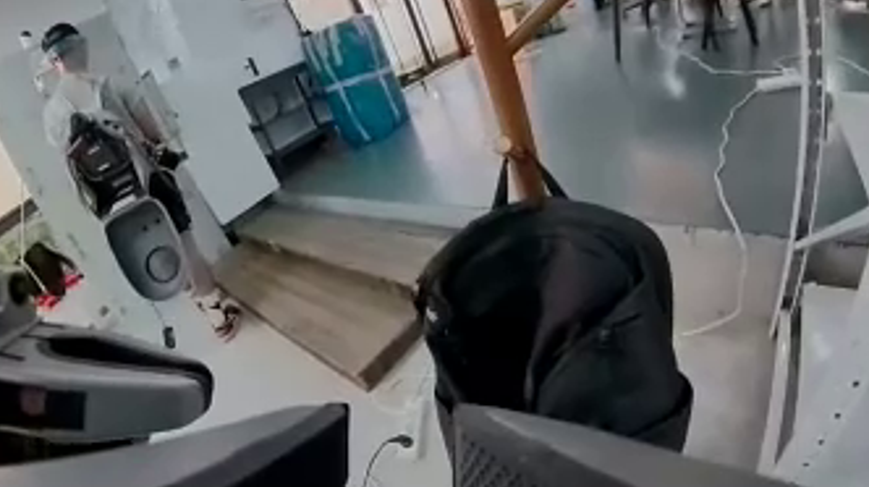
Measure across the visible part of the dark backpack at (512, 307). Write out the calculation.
Actual size ≈ 25.9 cm
Endpoints: (416, 304), (670, 313)
Size in the image = √((670 - 416)² + (313 - 304)²) = 254 px
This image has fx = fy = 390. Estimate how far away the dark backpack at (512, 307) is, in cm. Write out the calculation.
Depth = focal length × actual size / size in the image = 390 × 25.9 / 254 = 39.8 cm
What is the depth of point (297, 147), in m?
3.12
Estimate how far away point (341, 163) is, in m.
2.71
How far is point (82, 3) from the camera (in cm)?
198.8
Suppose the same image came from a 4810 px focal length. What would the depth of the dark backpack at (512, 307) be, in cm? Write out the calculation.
Depth = focal length × actual size / size in the image = 4810 × 25.9 / 254 = 490.5 cm
